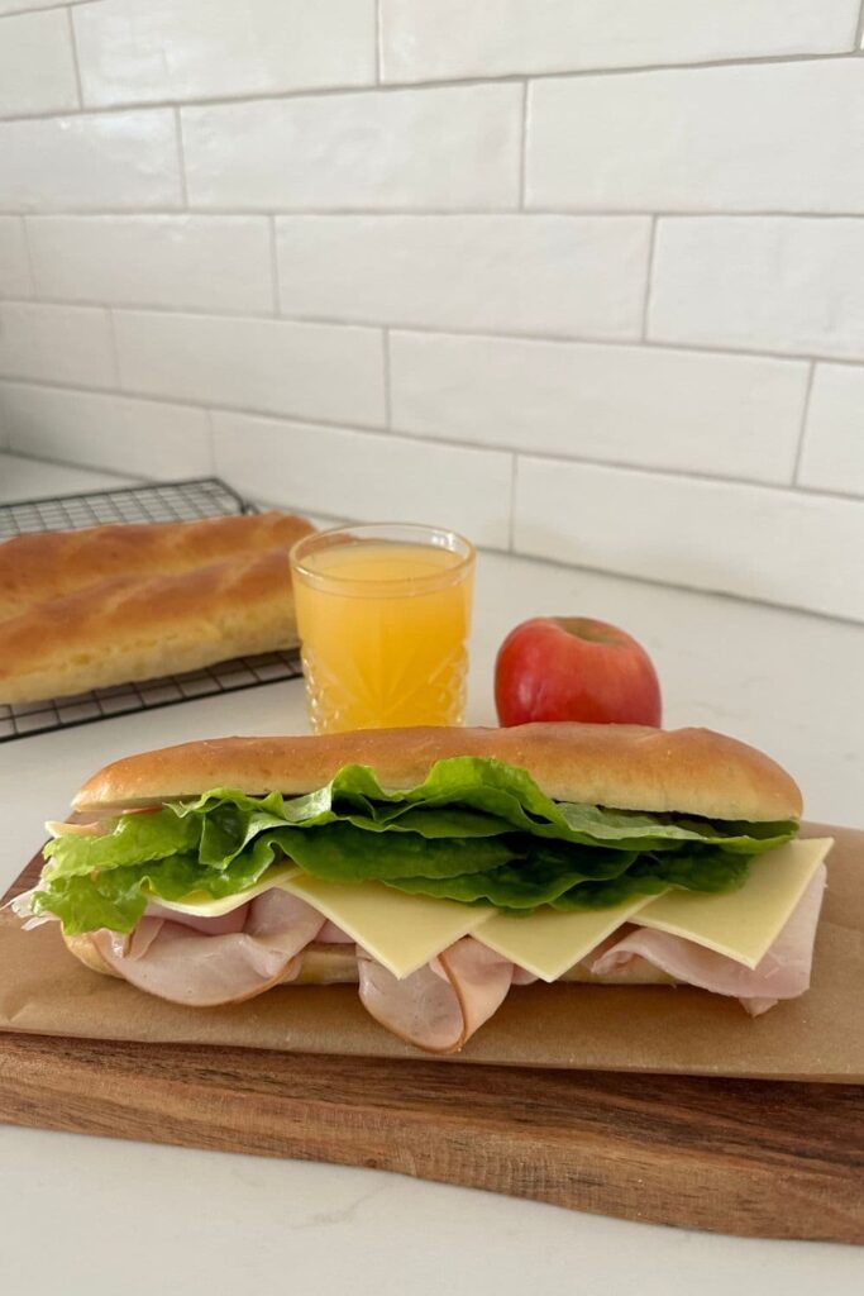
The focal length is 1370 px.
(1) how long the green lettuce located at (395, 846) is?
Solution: Roughly 24.9 centimetres.
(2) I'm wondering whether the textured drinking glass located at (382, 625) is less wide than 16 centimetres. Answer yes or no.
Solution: Yes.
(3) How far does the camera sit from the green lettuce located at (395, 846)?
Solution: Roughly 45.9 centimetres.
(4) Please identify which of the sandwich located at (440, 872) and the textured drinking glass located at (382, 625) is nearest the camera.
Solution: The sandwich.
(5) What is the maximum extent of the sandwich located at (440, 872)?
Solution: Roughly 26.8 centimetres.
